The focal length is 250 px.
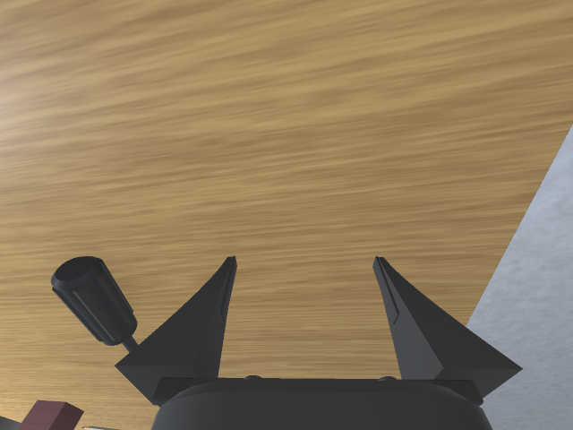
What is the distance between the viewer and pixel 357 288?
5.96 inches

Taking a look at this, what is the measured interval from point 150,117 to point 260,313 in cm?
13.9

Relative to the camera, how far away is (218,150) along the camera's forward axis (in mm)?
101

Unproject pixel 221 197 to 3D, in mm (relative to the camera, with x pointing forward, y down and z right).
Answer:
(116, -8, -30)

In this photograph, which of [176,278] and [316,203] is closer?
[316,203]

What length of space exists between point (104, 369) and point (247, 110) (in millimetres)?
330

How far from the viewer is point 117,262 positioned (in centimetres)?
15.1

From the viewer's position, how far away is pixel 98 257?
149mm

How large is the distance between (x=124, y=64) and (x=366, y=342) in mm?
220

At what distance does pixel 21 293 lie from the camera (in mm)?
181

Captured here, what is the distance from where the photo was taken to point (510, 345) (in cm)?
151.4

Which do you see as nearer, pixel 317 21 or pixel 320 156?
pixel 317 21

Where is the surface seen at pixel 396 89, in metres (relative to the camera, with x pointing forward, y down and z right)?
(0.083, -0.042, 0.037)

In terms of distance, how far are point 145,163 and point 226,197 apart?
0.121 feet

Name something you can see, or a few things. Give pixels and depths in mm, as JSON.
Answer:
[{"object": "screwdriver", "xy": [96, 300], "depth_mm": 142}, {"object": "block", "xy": [51, 417], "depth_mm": 353}]

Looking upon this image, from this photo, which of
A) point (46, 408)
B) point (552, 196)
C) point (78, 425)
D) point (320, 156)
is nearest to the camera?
point (320, 156)

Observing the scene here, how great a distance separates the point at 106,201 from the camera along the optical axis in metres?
0.121

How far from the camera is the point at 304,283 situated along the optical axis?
152mm
